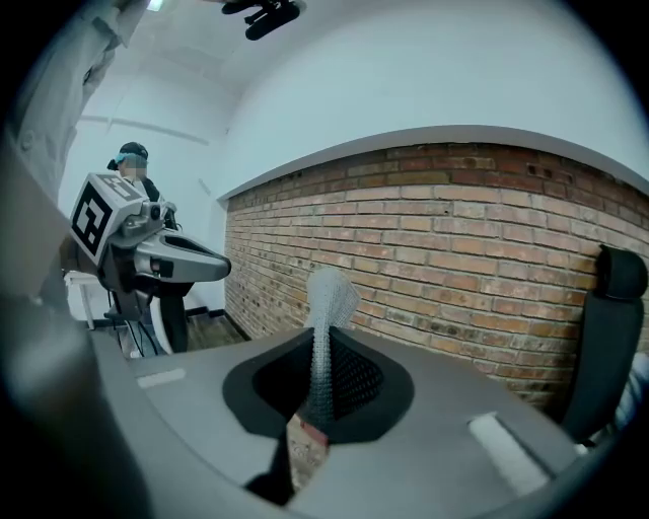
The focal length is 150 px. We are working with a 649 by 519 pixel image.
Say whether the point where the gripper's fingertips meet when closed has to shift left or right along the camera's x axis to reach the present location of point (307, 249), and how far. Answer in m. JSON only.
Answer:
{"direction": "left", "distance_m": 0.081}

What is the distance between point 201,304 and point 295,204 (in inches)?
71.59

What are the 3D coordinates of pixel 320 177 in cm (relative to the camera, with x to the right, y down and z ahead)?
(-1.7, -40.4, 75.9)

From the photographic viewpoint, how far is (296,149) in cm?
66.7

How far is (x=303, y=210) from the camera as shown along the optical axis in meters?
0.835

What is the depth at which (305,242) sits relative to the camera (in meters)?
0.823

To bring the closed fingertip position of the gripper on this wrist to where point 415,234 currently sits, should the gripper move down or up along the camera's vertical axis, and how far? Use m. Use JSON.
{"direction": "up", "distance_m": 0.123}

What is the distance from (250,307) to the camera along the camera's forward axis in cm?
123.6

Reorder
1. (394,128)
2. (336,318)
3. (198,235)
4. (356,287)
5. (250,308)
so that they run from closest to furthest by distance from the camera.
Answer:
(336,318), (394,128), (356,287), (250,308), (198,235)

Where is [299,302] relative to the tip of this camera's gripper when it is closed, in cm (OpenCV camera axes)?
(-13.5, 22.7, 74.8)

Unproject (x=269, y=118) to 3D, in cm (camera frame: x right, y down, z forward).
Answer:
(-40.4, -100.3, 86.8)

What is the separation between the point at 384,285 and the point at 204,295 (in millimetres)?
2066

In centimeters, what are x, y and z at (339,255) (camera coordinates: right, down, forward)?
(6.8, 0.8, 69.3)

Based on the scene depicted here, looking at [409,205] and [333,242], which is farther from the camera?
[333,242]

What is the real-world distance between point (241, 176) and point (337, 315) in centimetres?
133.5

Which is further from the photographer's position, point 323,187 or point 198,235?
point 198,235

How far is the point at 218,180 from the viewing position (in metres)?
1.505

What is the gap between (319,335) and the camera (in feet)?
0.309

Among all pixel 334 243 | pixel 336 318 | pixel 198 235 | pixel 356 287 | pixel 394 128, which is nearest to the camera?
pixel 336 318

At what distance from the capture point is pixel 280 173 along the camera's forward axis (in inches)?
33.85

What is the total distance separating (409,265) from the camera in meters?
0.511

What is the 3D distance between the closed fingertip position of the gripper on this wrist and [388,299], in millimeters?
530

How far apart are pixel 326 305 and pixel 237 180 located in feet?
4.565

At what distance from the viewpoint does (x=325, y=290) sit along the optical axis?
0.111 meters

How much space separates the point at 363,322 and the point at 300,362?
2.001 ft

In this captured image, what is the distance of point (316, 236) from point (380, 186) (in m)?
0.386

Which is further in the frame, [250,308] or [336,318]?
[250,308]
